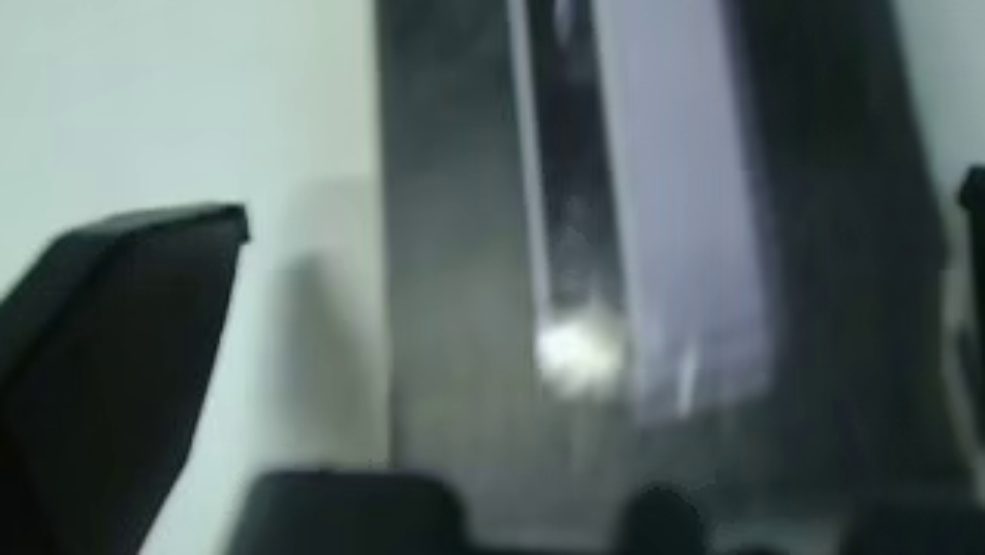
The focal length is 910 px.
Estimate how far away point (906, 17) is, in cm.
12.8
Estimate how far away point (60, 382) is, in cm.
8.0
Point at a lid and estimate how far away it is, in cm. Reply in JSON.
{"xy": [642, 131], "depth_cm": 10.4}
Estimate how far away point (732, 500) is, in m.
0.091
